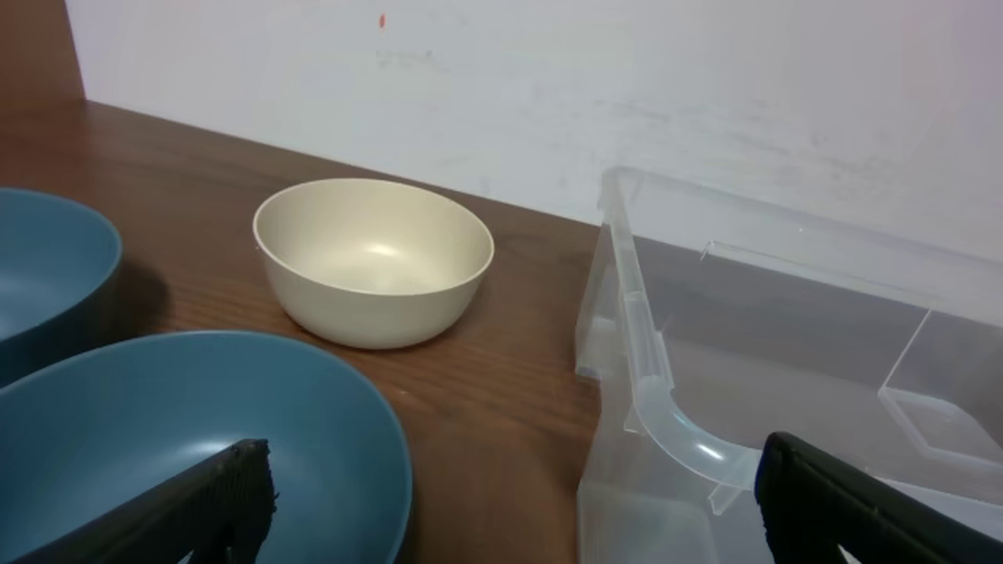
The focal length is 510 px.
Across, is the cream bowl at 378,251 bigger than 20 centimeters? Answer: Nope
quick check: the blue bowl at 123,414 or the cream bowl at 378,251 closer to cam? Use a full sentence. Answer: Between the blue bowl at 123,414 and the cream bowl at 378,251, the one closer to the camera is the blue bowl.
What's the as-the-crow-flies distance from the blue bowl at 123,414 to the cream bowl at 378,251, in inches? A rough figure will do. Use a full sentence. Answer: The distance separating the blue bowl at 123,414 and the cream bowl at 378,251 is roughly 9 inches.
